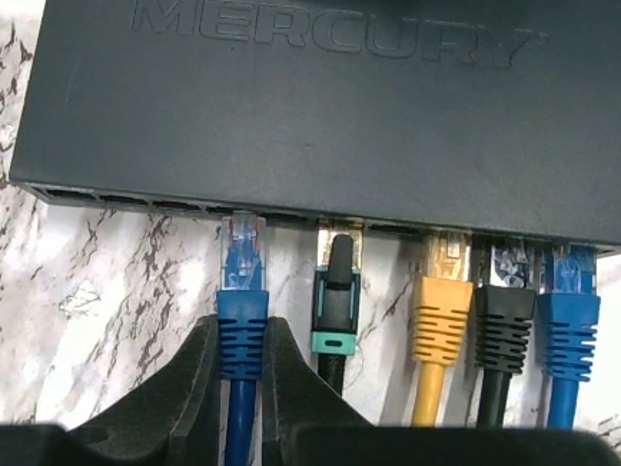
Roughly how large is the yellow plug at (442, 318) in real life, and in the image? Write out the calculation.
True size: about 4.5 cm
Endpoints: (439, 409), (446, 233)
Size in the image = sqrt((446 - 439)^2 + (409 - 233)^2) = 176 px
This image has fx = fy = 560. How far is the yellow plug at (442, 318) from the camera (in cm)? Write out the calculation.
Distance = focal length * true size / size in the image = 560 * 4.5 / 176 = 14.3 cm
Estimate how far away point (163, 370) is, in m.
0.104
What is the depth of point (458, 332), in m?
0.142
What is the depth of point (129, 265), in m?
0.162
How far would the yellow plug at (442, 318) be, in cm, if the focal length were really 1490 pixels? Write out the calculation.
Distance = focal length * true size / size in the image = 1490 * 4.5 / 176 = 38.1 cm
